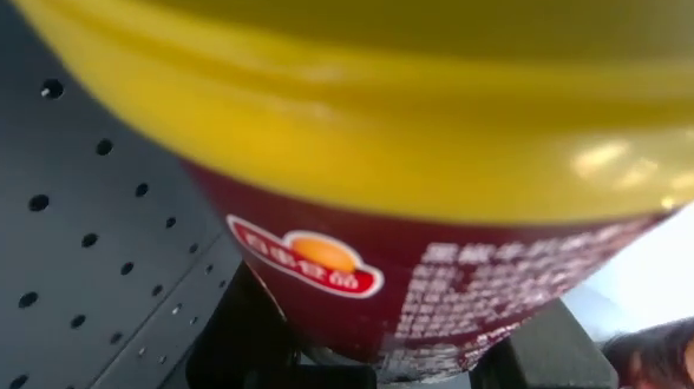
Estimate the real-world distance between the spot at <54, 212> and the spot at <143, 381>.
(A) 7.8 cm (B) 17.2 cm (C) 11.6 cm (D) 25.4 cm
(C)
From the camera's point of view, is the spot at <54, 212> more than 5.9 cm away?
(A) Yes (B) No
(A)
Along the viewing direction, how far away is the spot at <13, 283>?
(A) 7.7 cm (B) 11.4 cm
(B)
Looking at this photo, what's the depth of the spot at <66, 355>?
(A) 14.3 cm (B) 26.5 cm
(A)
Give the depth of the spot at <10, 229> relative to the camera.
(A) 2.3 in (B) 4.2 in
(B)
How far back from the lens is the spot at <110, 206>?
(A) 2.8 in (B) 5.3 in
(B)
